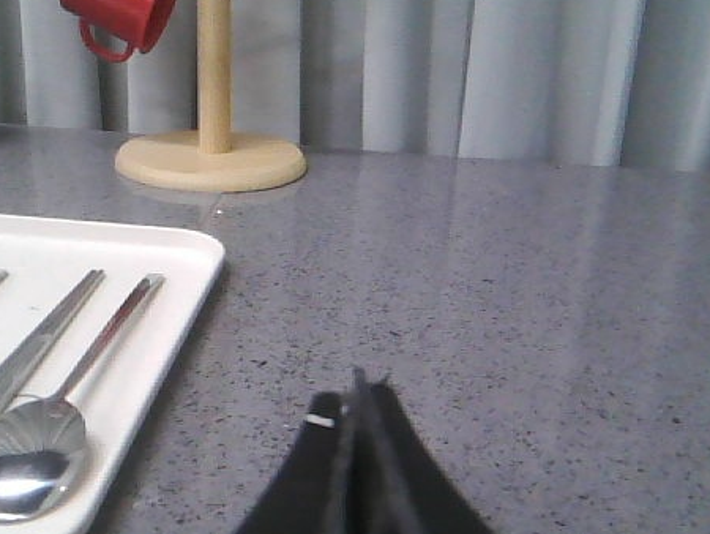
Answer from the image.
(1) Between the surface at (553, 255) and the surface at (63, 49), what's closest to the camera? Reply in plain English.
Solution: The surface at (553, 255) is nearer.
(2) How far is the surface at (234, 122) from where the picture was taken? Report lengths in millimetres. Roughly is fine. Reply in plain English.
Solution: Around 699 millimetres.
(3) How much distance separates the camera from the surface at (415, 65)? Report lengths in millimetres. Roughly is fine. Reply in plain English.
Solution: Roughly 685 millimetres.
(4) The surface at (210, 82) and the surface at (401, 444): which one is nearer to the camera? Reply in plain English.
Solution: Pretty sure it's the surface at (401, 444).
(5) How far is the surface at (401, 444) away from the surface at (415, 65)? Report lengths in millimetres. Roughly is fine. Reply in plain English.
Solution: About 625 millimetres.
